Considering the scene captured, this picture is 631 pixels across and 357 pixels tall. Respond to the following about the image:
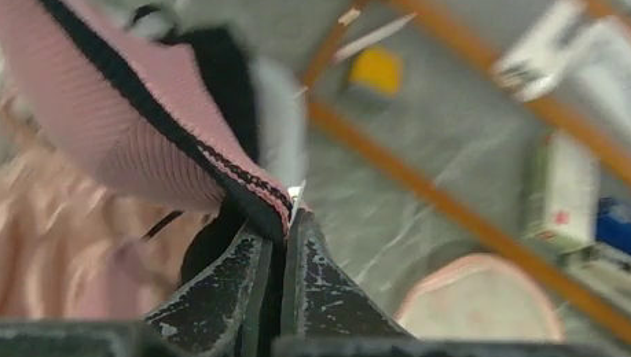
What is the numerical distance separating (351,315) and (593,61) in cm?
46.6

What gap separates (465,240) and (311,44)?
239 millimetres

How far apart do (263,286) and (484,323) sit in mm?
498

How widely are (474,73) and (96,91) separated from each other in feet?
1.794

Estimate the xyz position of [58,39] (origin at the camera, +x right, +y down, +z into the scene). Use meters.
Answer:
(-0.060, -0.033, 0.137)

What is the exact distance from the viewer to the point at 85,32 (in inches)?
5.33

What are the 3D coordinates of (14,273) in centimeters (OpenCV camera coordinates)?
(-16.8, 5.3, 33.2)

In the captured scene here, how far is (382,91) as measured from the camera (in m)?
0.536

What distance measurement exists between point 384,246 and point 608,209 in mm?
241

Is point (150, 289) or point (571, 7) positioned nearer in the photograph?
point (150, 289)

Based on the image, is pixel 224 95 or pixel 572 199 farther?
pixel 572 199

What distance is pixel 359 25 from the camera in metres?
0.571

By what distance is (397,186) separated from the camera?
558 millimetres

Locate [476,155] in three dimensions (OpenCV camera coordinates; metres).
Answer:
(0.164, -0.024, 0.604)

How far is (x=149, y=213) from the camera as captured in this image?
36.8cm

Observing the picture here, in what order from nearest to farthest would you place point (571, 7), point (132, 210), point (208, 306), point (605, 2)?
point (208, 306) → point (132, 210) → point (571, 7) → point (605, 2)

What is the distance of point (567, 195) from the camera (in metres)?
0.571

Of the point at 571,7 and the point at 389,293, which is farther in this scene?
the point at 389,293

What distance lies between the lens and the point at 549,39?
1.380 feet

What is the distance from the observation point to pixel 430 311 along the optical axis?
532 mm

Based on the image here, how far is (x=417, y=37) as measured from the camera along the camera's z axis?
2.008 ft

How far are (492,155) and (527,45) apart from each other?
22.0 cm

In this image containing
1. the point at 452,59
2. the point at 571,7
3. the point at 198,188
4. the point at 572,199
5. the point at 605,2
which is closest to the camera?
the point at 198,188
